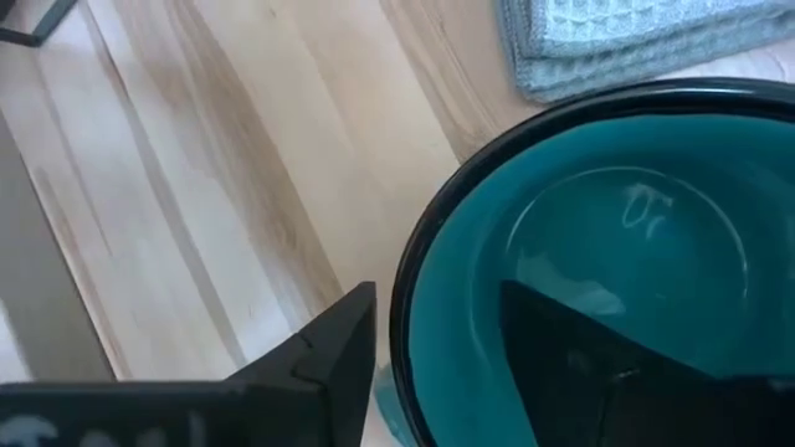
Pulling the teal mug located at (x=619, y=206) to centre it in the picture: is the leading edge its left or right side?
left
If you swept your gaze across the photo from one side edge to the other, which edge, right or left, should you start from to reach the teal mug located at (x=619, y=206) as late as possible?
left
